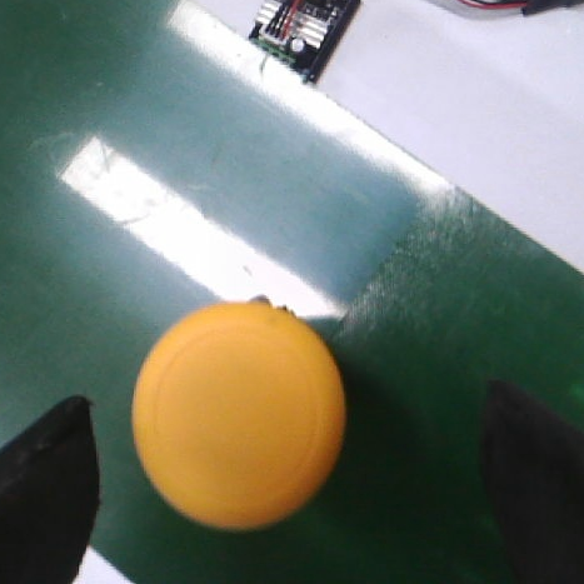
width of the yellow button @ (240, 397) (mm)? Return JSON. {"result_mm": 38}
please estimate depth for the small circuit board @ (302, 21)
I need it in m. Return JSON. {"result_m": 0.257}
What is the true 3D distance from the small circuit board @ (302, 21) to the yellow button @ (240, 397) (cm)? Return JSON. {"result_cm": 19.5}
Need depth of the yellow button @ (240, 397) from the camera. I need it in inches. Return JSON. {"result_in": 4.2}
